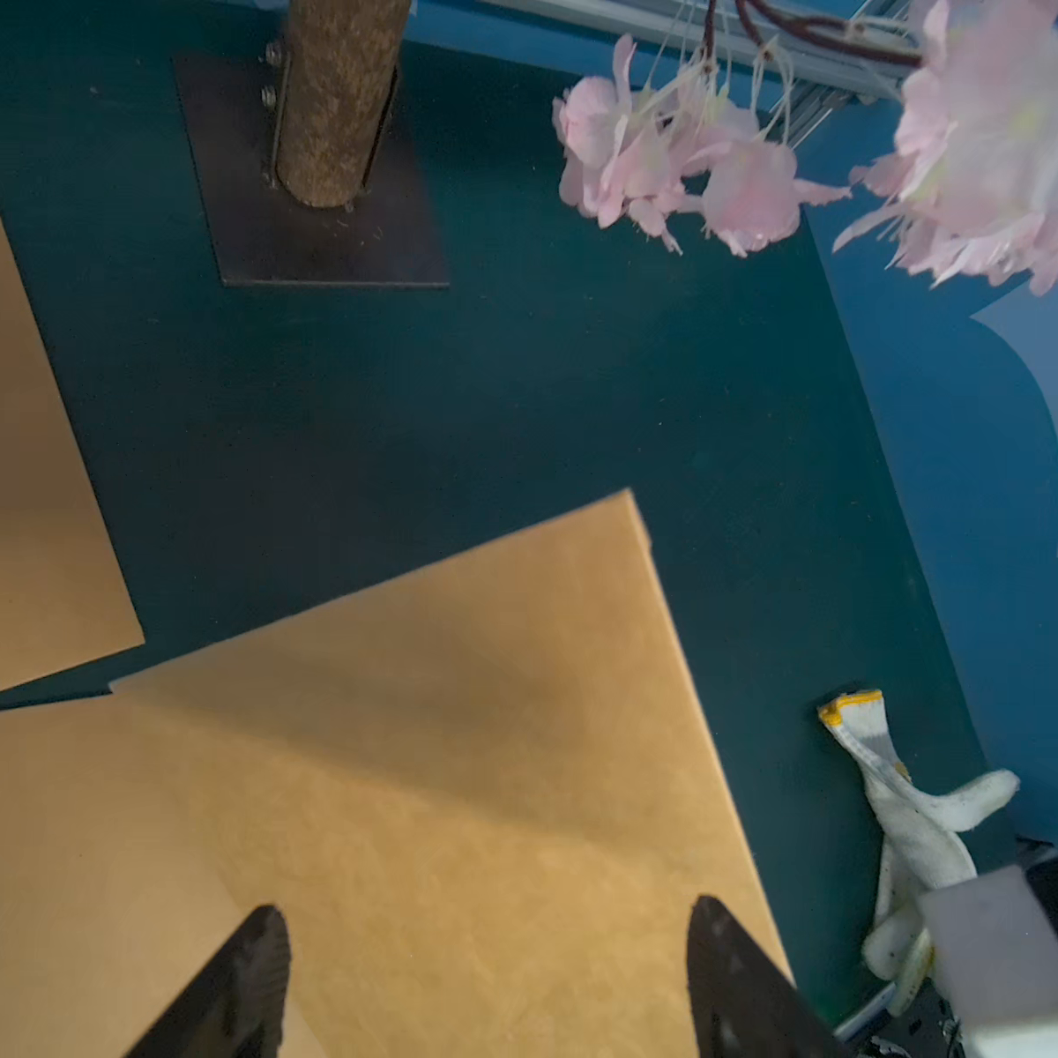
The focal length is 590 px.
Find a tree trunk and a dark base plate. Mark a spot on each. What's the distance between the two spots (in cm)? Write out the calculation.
Tree trunk: at (343, 34), depth ≈ 27.0 cm
Dark base plate: at (284, 244), depth ≈ 35.3 cm
Gap in the image plane ≈ 7.3 cm
Depth gap = 35.3 - 27.0 = 8.3 cm
Distance = √(gap in the image plane² + depth gap²) = √(7.3² + 8.3²) = 11.1 cm
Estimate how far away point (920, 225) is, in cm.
15.7
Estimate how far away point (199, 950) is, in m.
0.276
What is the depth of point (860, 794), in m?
0.467
